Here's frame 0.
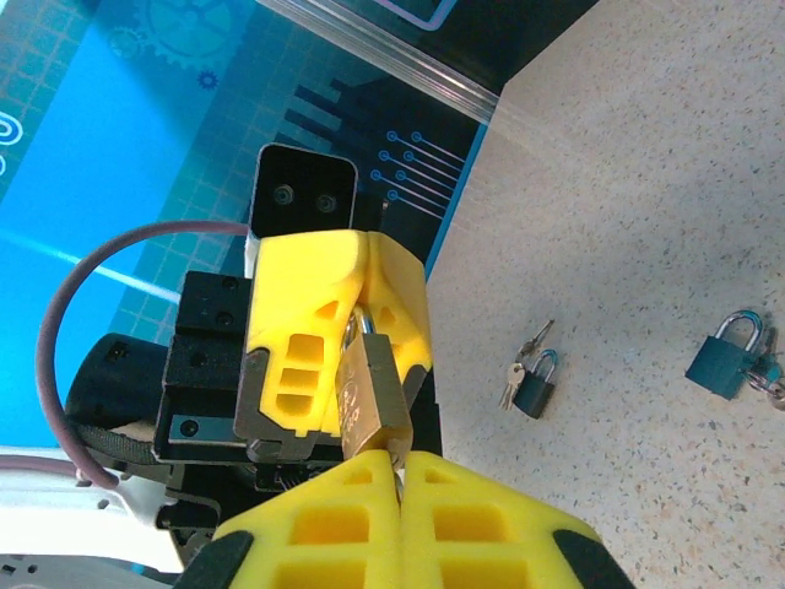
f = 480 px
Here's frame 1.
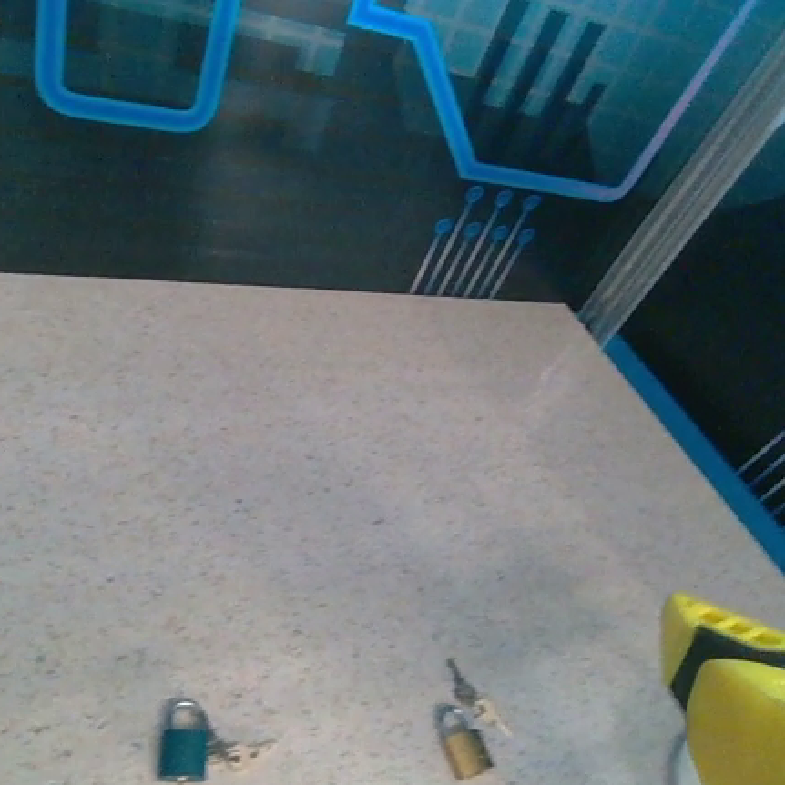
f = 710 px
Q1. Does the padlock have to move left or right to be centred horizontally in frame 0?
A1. Left.

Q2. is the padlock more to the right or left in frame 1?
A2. Left.

